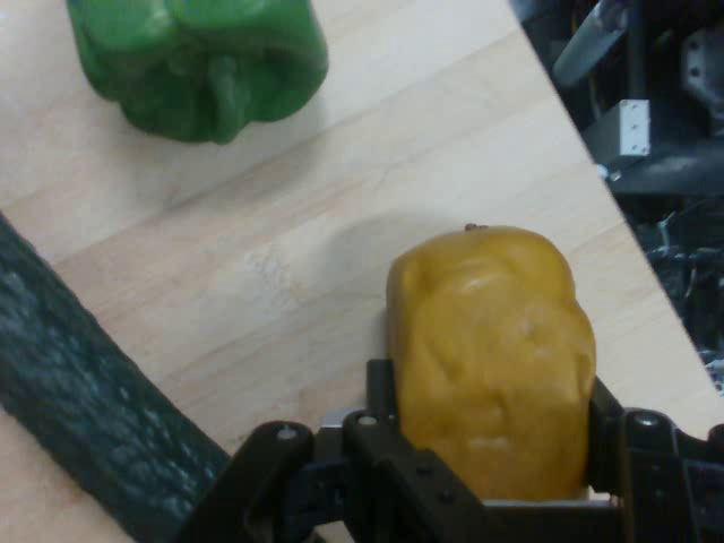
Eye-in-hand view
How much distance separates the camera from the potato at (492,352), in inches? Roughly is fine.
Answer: About 6 inches
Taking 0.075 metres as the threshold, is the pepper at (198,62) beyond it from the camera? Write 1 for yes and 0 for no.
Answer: 1
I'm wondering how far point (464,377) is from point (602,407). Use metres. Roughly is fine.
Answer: About 0.03 metres
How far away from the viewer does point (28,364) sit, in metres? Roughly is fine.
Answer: About 0.19 metres
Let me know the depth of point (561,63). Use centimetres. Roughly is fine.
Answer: About 63 centimetres
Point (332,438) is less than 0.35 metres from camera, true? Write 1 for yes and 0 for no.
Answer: 1
